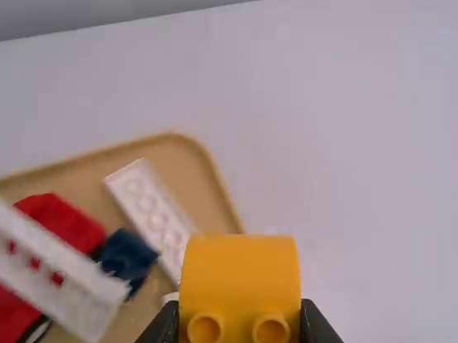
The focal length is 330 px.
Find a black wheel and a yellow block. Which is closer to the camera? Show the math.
Black wheel: pixel (38, 330), depth ≈ 19.0 cm
Yellow block: pixel (239, 286), depth ≈ 8.6 cm
Compare the depths: 8.6 < 19.0
Closer: yellow block
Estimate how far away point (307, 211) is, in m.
0.270
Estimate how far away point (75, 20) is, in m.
0.299
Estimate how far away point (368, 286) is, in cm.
25.7
